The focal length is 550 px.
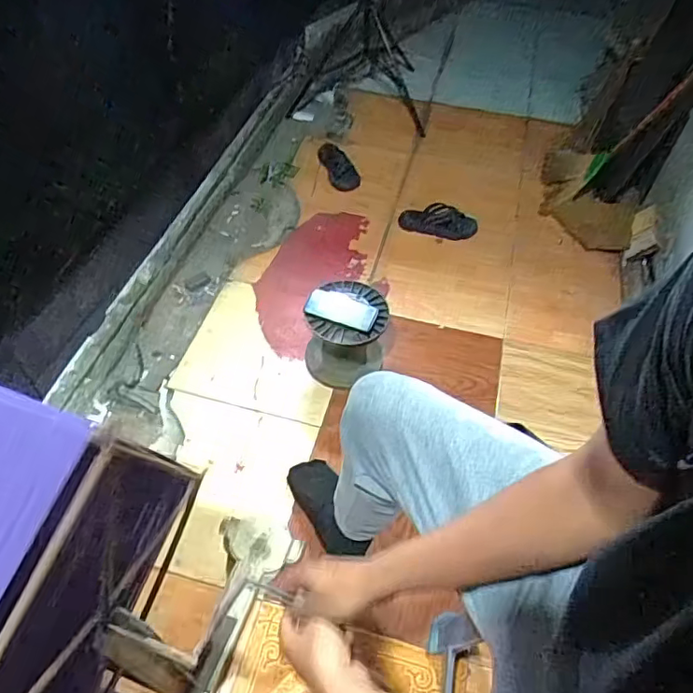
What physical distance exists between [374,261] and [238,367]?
0.515 meters

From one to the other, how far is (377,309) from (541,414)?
1.523 ft

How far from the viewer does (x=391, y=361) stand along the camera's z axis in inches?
56.26

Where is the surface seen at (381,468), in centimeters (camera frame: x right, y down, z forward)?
(4.6, 15.8, 71.7)

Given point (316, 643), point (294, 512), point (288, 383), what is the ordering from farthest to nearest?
point (288, 383), point (294, 512), point (316, 643)

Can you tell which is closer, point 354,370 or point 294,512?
point 294,512

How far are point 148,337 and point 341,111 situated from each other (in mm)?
1199

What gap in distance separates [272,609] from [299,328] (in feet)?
2.316

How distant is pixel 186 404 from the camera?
1325 mm

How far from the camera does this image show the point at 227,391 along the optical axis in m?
1.347

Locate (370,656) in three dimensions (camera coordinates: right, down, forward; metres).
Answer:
(0.043, 0.565, 1.005)

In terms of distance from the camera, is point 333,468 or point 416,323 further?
point 416,323

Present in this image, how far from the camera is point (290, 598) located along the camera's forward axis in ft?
2.161

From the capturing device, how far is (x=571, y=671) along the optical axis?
41.8cm

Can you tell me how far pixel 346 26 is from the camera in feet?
6.581

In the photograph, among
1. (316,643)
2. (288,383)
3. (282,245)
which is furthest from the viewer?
(282,245)

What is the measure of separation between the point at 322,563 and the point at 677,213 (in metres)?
1.407

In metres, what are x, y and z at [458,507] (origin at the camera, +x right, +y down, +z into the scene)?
(0.127, 0.183, 0.627)

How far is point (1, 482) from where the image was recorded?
48.1 cm

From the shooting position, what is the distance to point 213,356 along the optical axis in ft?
4.634

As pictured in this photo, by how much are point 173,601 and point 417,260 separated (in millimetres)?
1066

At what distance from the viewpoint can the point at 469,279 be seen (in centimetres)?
156.5

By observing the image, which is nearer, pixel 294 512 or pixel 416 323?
pixel 294 512
